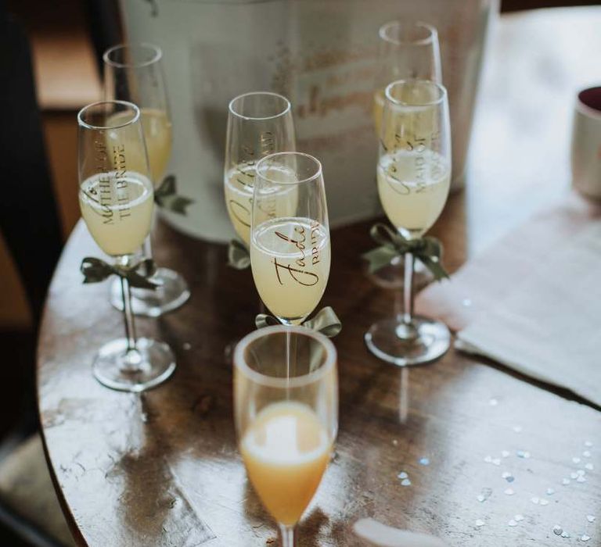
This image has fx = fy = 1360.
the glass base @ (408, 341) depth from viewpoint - 979 mm
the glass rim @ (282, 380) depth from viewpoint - 717 mm
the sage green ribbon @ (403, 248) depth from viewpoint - 968 mm
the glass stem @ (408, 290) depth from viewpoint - 988 mm
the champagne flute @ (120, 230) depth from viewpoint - 919 mm
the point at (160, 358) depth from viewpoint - 970 mm
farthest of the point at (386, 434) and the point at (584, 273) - The point at (584, 273)
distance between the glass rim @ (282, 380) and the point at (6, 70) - 535 mm
